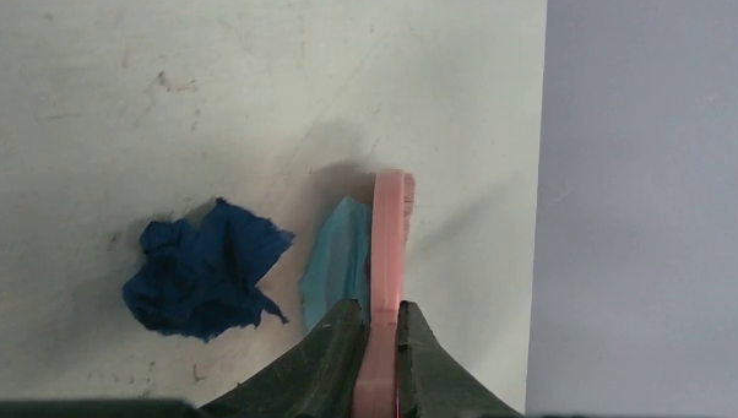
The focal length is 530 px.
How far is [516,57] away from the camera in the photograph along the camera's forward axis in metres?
0.356

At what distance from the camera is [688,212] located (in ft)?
1.343

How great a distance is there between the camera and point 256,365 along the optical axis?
0.672 ft

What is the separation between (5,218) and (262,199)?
81 millimetres

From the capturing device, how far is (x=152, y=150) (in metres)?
0.161

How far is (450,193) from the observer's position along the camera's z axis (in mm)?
309

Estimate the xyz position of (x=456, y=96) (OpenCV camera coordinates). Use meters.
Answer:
(0.049, -0.063, 0.300)

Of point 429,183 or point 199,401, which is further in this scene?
point 429,183

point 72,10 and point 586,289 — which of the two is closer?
point 72,10

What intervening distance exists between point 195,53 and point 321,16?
2.33 inches

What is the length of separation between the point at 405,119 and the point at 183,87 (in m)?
0.121

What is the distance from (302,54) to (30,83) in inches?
3.70

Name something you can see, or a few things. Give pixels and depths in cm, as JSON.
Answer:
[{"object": "brush", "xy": [390, 231], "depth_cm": 13.4}, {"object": "light-blue strip", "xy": [334, 271], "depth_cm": 21.9}, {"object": "dark blue crumpled scrap", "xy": [202, 271], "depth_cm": 16.3}]

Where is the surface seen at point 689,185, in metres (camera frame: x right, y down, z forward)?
(0.252, -0.019, 0.404)

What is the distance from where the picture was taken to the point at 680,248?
0.420 meters

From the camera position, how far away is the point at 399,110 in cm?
25.7

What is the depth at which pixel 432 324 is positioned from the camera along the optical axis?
1.032 ft
